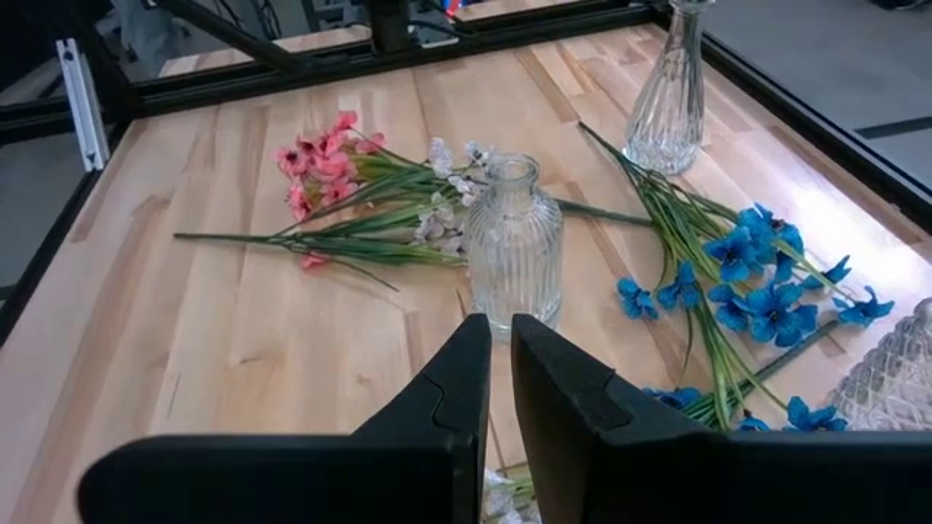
Measured left/right from the fingertips, the blue flowers seen at (750, 264) sits 0.163m to the right.
Only counting the approach direction, the blue flowers seen at (750, 264) is forward of the fingertip plane by 0.165m.
